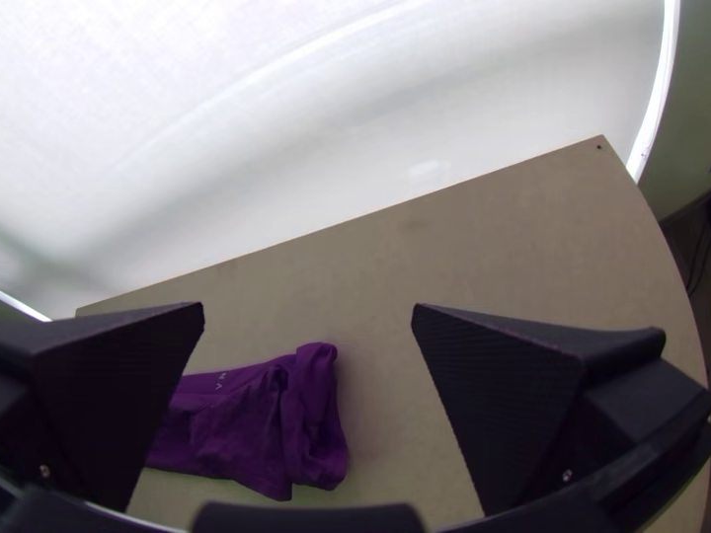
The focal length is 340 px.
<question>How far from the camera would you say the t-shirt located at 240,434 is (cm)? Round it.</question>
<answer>38</answer>
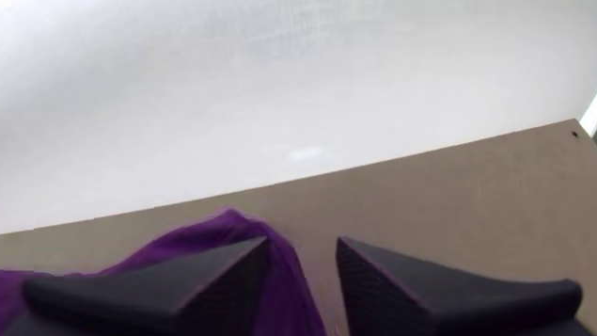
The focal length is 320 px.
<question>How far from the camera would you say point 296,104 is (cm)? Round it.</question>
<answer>30</answer>
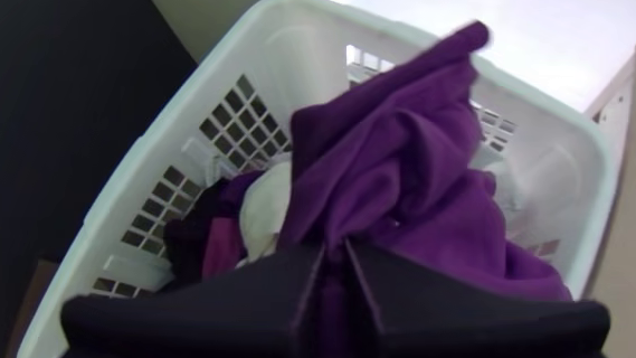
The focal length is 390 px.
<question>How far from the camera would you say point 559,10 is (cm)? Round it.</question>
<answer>38</answer>
